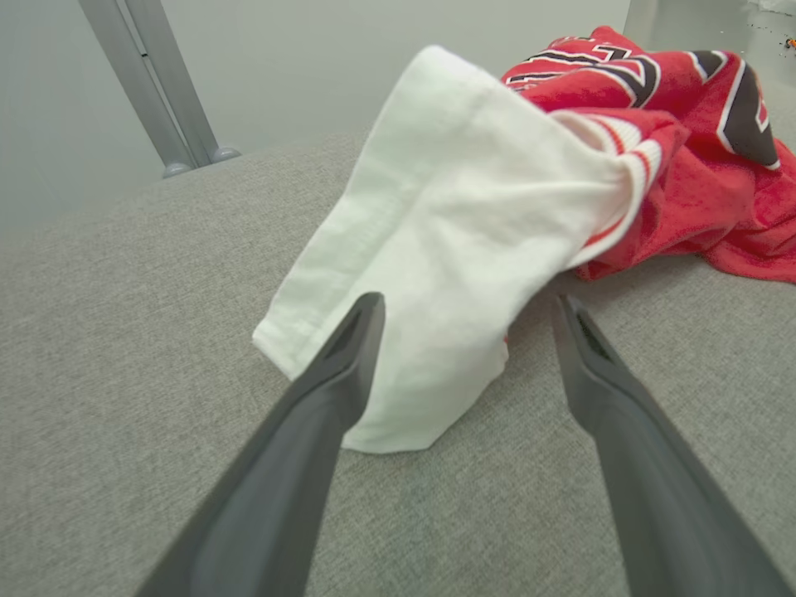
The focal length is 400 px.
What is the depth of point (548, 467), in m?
0.138
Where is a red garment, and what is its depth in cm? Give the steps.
Pixel: (740, 208)
Opposite edges: (696, 252), (700, 51)
Span in pixels = √((700 − 696)² + (252 − 51)²) = 201 px
True span ≈ 8.8 cm
Distance from the camera = focal length × true span ÷ span in pixels = 400 × 8.8 ÷ 201 = 17.5 cm
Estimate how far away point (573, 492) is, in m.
0.133
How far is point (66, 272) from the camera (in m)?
0.203
